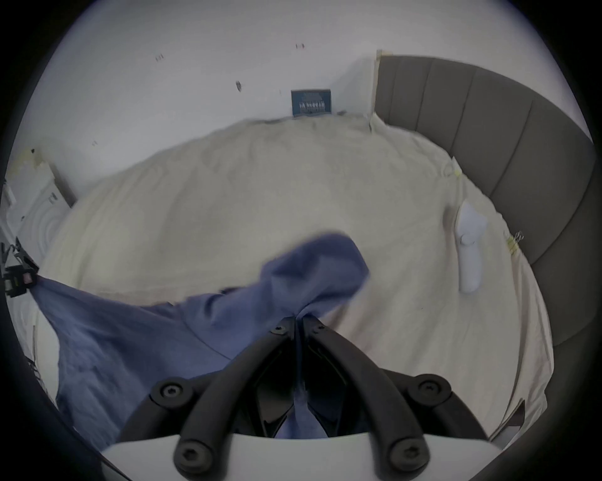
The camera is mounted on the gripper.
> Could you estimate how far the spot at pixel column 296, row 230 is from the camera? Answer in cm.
Roughly 22.8 centimetres
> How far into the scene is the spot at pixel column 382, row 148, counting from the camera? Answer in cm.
Roughly 35.8 centimetres
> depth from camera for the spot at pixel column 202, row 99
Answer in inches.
Roughly 21.6 inches
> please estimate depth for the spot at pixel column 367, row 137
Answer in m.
Roughly 0.403 metres
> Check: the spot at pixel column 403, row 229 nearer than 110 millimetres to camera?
No
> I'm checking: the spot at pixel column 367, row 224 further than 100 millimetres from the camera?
Yes
